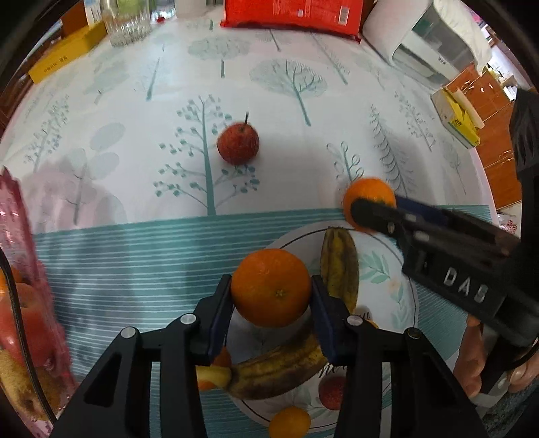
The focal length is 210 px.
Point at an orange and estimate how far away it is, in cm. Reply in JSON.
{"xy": [270, 288], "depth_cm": 9.6}
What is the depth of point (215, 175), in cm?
15.5
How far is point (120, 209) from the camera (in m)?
0.133
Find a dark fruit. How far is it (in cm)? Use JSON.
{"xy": [238, 143], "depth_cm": 13.9}
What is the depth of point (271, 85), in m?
0.190
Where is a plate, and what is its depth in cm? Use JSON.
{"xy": [386, 295], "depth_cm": 16.5}
